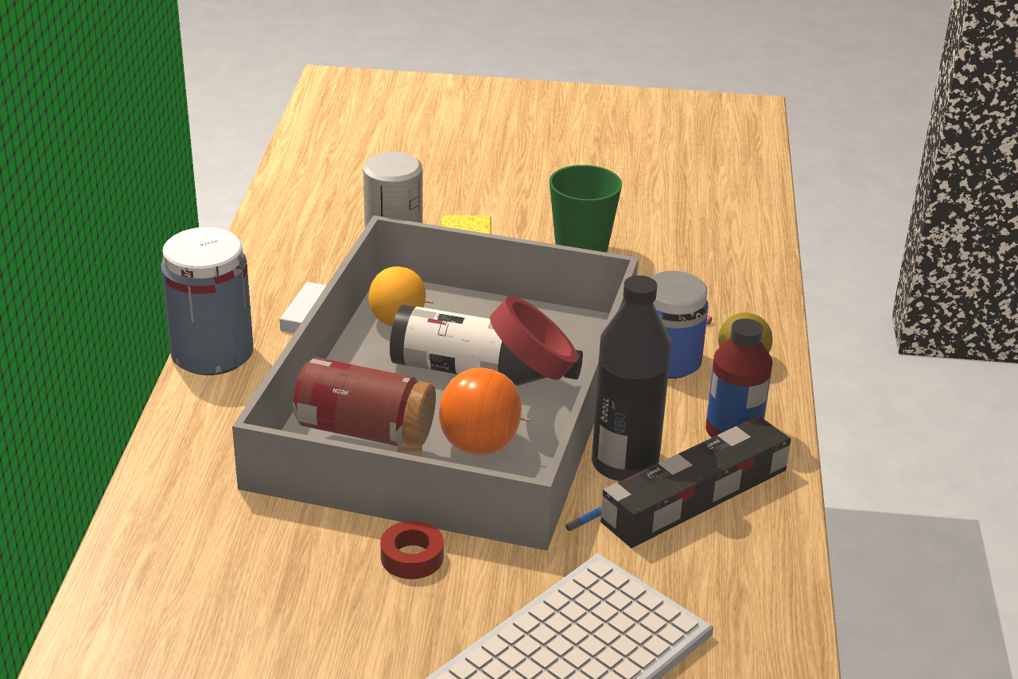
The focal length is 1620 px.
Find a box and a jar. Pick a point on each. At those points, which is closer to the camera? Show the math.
Box: pixel (694, 481), depth ≈ 148.9 cm
Jar: pixel (682, 319), depth ≈ 164.3 cm
Depths: 148.9 < 164.3
Closer to the camera: box
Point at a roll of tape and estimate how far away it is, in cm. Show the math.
Location: (528, 346)
Edge pixels: (499, 306), (568, 370)
Size in pixels = sqrt((568 - 499)^2 + (370 - 306)^2) = 94 px
Real size ≈ 9.1 cm
Depth = focal length * real size / size in pixels = 1620 * 9.1 / 94 = 156.8 cm
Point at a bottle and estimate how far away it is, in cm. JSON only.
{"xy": [457, 345], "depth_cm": 164.0}
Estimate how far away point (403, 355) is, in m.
1.659
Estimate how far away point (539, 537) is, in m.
1.460
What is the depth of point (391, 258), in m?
1.820
